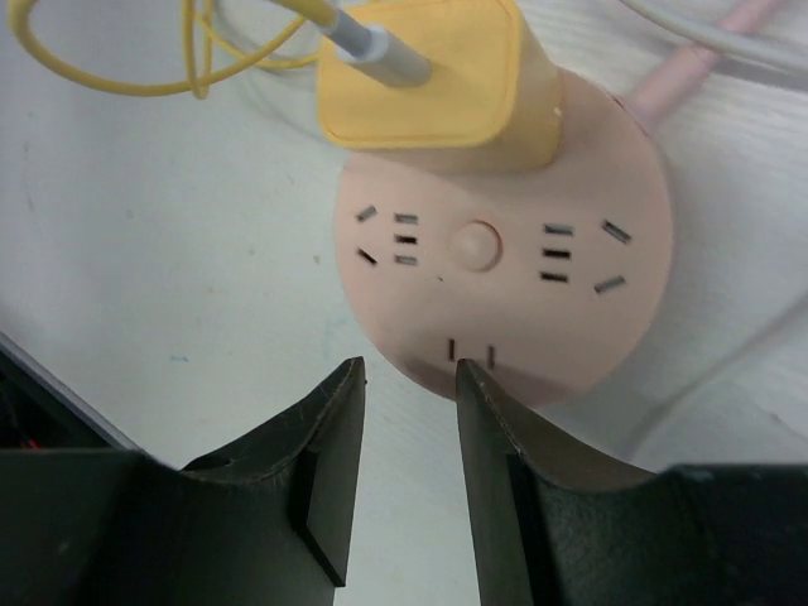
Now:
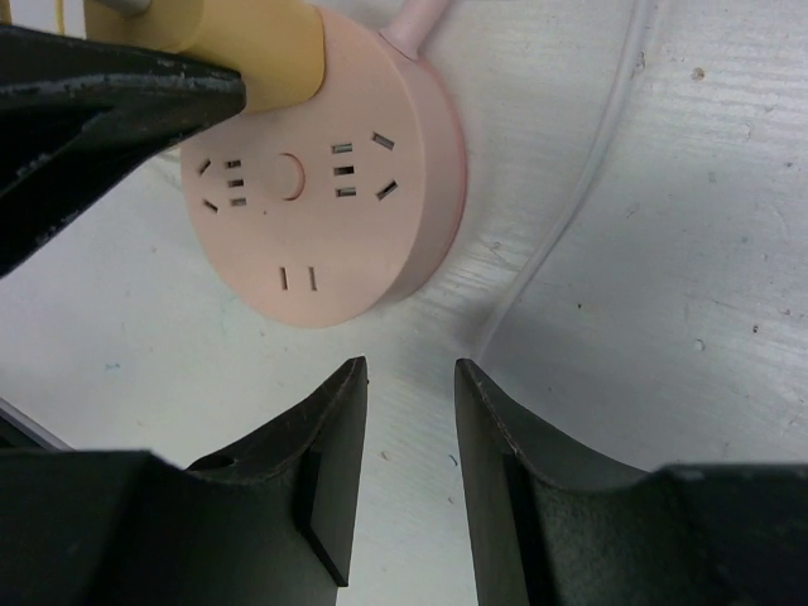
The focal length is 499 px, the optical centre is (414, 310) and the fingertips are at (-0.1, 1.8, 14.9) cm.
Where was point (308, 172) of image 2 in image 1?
[507, 246]
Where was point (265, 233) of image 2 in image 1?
[436, 299]
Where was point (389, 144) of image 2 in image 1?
[623, 237]
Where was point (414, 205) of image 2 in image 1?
[644, 308]
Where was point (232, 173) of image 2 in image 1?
[404, 229]
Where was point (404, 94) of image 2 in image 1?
[662, 187]
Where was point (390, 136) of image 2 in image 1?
[627, 230]
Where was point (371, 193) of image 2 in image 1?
[589, 285]
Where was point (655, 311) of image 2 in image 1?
out of view
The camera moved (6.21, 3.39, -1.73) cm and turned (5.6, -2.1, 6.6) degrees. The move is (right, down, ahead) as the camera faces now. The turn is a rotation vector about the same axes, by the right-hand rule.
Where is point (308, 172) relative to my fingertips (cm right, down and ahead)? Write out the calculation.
In image 1: (507, 246)
Lens distortion: small
With the camera's turn undone = (507, 246) rotated by (-5.6, 2.1, -6.6) degrees = (520, 283)
Disparity in x = 520 - 308 = 212 px
Pixels from centre = 520 - 414 = 106 px
Depth = (focal length * move right - pixels from centre * move ahead) / disparity = (499 * 6.21 - 106 * (-1.73)) / 212 = (3098.79 - (-183.38)) / 212 = 3282.17 / 212 = 15.5 cm
Right of the camera = (x - centre x) * depth / focal length = (308 - 414) * 15.5 / 499 = -3.3 cm
Down from the camera = (y - centre y) * depth / focal length = (172 - 310) * 15.5 / 499 = -4.3 cm
From the fingertips = (right, down, depth) - fingertips = (-3.3, -4.3, 15.5) - (-0.1, 1.8, 14.9) = (-3.2, -6.1, 0.6) cm
If I closed now, would that point be between the fingertips? no
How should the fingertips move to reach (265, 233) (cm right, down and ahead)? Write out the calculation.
In image 1: (436, 299)
Lens distortion: small
With the camera's turn undone = (436, 299) rotated by (-5.6, 2.1, -6.6) degrees = (456, 344)
Disparity in x = 456 - 265 = 191 px
Pixels from centre = 456 - 414 = 42 px
Depth = (focal length * move right - pixels from centre * move ahead) / disparity = (499 * 6.21 - 42 * (-1.73)) / 191 = (3098.79 - (-72.66)) / 191 = 3171.45 / 191 = 16.6 cm
Right of the camera = (x - centre x) * depth / focal length = (265 - 414) * 16.6 / 499 = -5.0 cm
Down from the camera = (y - centre y) * depth / focal length = (233 - 310) * 16.6 / 499 = -2.6 cm
From the fingertips = (right, down, depth) - fingertips = (-5.0, -2.6, 16.6) - (-0.1, 1.8, 14.9) = (-4.9, -4.4, 1.7) cm
If I closed now, would that point be between the fingertips? no
